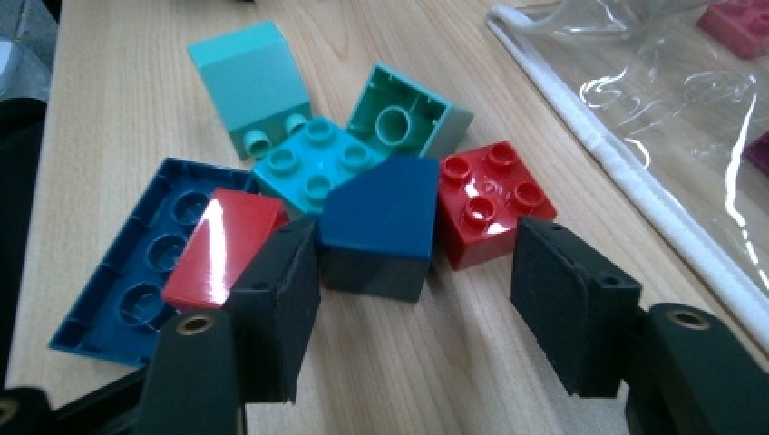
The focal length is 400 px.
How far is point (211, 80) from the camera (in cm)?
13.2
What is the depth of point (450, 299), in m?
0.123
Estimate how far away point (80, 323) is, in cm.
10.8
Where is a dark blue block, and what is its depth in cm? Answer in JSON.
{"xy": [379, 225], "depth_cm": 10.5}
